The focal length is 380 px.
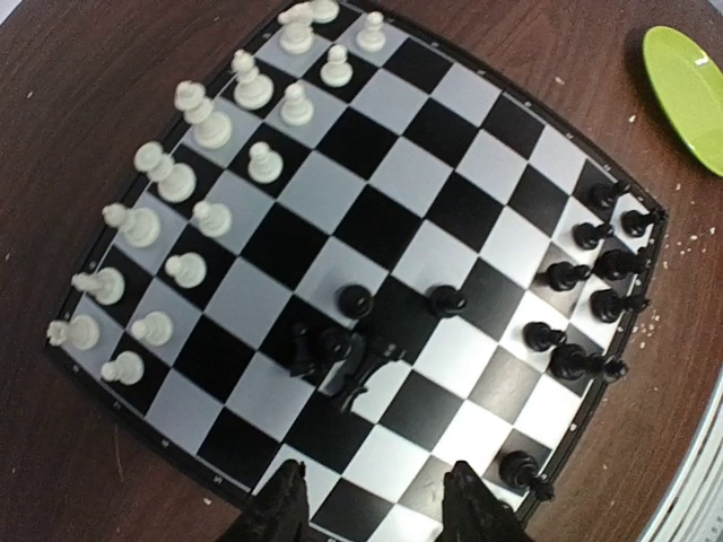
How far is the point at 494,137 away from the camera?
19.0 centimetres

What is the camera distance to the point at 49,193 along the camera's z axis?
176mm

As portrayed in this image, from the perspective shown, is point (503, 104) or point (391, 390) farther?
point (503, 104)

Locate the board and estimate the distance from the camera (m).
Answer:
[373,215], 0.178 m

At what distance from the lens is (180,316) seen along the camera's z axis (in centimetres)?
16.5

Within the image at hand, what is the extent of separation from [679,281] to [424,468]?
224 millimetres

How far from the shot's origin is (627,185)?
172mm

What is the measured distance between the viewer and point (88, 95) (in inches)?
7.26

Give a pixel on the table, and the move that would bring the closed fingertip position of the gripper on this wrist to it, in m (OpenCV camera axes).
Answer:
(67, 136), offset (-0.199, -0.148, 0.088)

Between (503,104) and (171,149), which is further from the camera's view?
(503,104)

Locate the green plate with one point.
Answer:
(690,79)

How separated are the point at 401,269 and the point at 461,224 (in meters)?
0.038

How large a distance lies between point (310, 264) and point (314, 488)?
0.353 feet

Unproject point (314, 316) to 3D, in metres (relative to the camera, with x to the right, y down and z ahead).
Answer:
(-0.026, 0.016, 0.171)

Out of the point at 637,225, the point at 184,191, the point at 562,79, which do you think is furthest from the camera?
the point at 562,79

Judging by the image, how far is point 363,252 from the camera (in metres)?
0.176

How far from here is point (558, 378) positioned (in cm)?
18.1

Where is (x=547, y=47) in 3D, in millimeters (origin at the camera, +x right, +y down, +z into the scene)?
(128, -171, 222)

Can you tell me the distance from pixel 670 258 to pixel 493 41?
198 mm

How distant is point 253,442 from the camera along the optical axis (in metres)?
0.163
